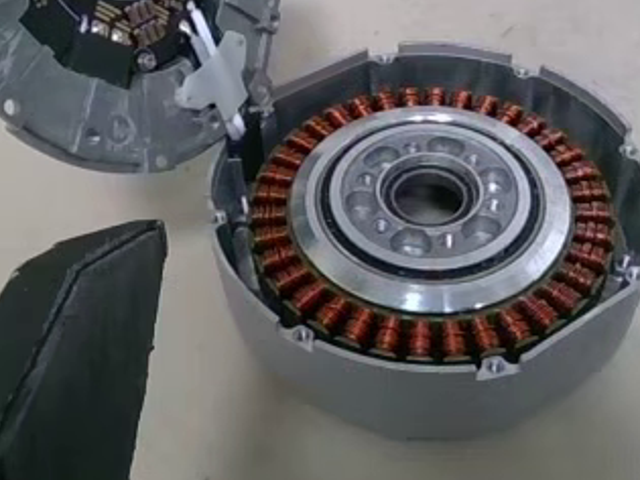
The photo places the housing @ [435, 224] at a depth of 16.2 cm.
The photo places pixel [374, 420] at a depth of 15.3 cm.
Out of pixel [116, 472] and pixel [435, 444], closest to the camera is pixel [116, 472].
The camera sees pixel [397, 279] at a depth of 15.5 cm.
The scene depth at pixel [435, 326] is 15.0 cm.
